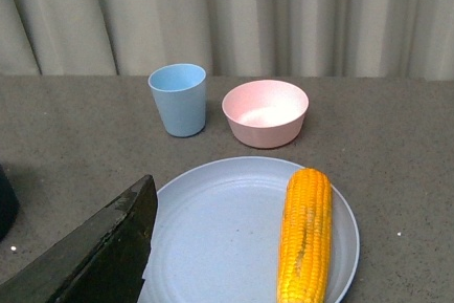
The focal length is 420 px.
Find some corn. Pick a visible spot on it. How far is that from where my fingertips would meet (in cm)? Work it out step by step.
Where the fingertips would meet: at (317, 186), depth ≈ 10.0 cm
Corn: at (307, 215), depth ≈ 39.8 cm
Ahead = object depth − fingertip depth = 39.8 − 10.0 = 29.8 cm
Right of the fingertips ≈ 1.3 cm
Down from the fingertips ≈ 9.5 cm
Total distance = √(ahead² + right² + down²) = √(29.8² + 1.3² + 9.5²) = 31.3 cm
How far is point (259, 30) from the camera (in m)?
0.71
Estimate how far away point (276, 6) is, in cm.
71.7
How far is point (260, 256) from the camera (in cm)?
41.0
